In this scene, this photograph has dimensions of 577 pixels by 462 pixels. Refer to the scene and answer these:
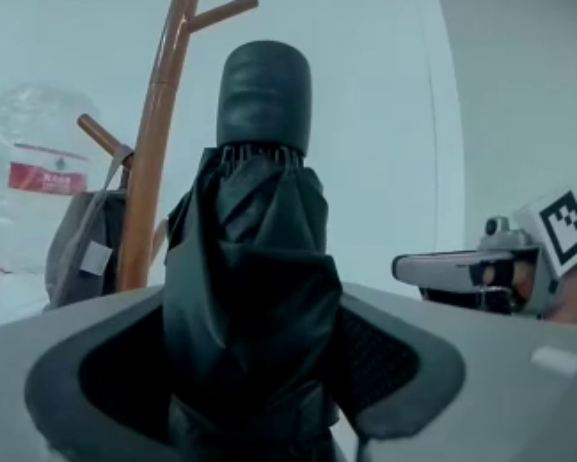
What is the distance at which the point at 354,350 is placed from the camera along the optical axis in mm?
102

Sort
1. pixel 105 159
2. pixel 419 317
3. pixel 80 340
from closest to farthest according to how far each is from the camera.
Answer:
1. pixel 80 340
2. pixel 419 317
3. pixel 105 159

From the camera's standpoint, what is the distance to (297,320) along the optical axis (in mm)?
103

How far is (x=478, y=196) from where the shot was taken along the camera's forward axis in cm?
84.3

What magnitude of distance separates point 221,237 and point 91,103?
717mm

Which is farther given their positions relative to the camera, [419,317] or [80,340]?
[419,317]

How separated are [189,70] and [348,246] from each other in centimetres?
69.2

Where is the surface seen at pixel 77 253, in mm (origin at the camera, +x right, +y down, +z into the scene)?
(-208, 34, 227)

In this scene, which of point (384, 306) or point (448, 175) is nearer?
point (384, 306)

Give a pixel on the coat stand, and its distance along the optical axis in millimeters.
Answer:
(157, 118), 235 millimeters

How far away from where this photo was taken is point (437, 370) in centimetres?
6.2

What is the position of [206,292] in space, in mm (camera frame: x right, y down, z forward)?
(-27, 22, 91)

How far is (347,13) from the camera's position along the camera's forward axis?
2.223ft

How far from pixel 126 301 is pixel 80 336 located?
0.03 meters

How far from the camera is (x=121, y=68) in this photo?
66.1 centimetres

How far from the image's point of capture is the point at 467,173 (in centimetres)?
83.6

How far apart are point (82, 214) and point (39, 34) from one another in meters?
1.18

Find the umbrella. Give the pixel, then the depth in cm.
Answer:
[251,292], 9.7 cm

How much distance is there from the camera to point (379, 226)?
722 mm
